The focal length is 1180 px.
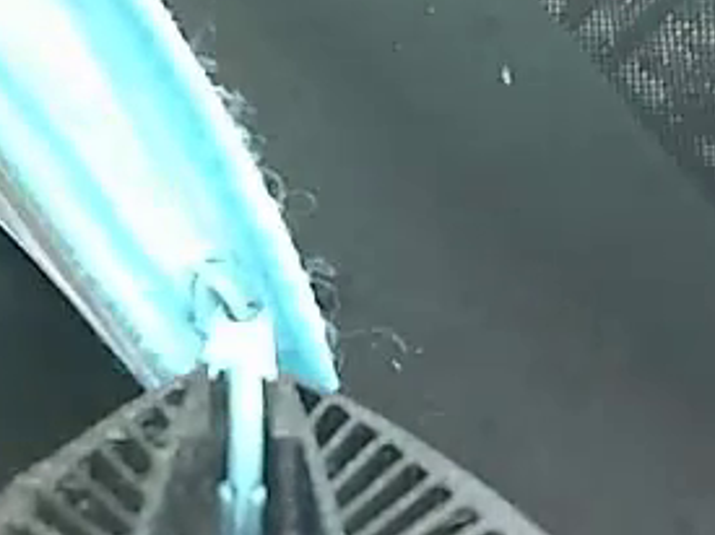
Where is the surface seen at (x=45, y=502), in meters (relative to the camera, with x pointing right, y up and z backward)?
(-0.028, -0.021, -0.107)

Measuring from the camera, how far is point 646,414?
0.411m

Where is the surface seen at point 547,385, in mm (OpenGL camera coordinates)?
(63, -39, -397)

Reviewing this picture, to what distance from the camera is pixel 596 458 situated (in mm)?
390

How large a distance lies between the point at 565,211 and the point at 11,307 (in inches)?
8.49

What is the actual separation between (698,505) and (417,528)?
1.038ft

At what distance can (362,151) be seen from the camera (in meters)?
0.417

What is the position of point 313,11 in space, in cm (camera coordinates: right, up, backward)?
(-1.7, 9.8, -44.4)

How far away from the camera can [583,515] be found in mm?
376

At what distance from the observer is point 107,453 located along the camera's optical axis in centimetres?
11.6

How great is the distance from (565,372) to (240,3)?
0.578 feet

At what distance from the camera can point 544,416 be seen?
0.390 m

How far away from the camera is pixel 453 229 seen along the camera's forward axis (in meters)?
0.416

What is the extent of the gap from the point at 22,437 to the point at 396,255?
143 mm

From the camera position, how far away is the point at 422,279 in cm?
39.7

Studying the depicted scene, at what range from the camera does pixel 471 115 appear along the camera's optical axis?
1.486 feet

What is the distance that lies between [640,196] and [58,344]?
0.249 meters
